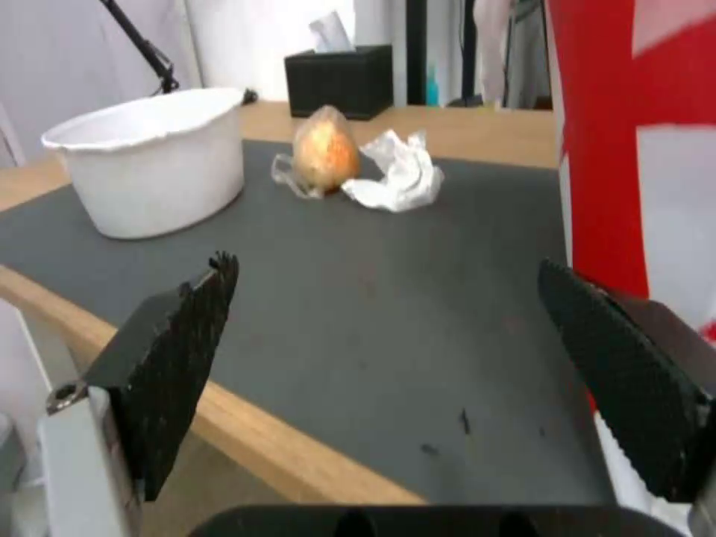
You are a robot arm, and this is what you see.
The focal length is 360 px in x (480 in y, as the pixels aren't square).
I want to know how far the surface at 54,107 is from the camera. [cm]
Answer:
99.9 centimetres
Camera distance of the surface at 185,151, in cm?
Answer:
39.9 centimetres
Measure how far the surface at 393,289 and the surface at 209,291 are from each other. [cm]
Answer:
22.4 centimetres
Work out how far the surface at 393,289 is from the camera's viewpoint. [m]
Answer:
0.316 metres
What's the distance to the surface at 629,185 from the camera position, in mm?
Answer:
144 millimetres
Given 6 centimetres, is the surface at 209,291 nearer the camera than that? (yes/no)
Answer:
no
